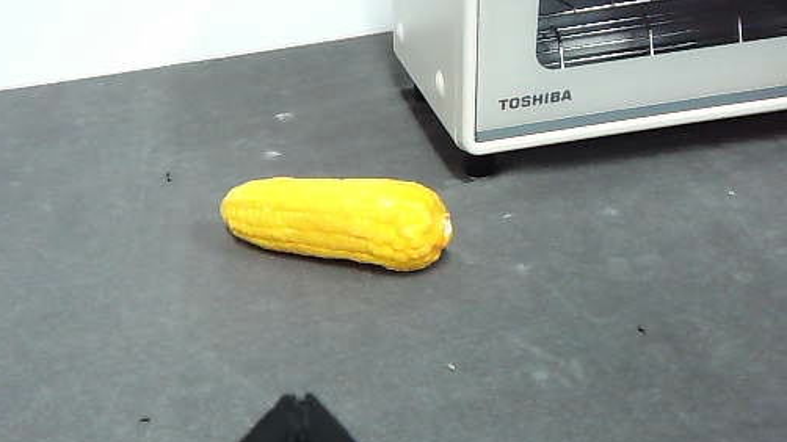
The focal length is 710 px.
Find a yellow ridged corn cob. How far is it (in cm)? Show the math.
Position in the image: (370, 220)
Endpoints: (330, 257), (343, 178)
Size in the image = √((343 − 330)² + (257 − 178)²) = 80 px
True size ≈ 4.2 cm
Depth = focal length × true size / size in the image = 710 × 4.2 / 80 = 37.3 cm
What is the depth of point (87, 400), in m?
0.314
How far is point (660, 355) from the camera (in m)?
0.294
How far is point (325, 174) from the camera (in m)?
0.476
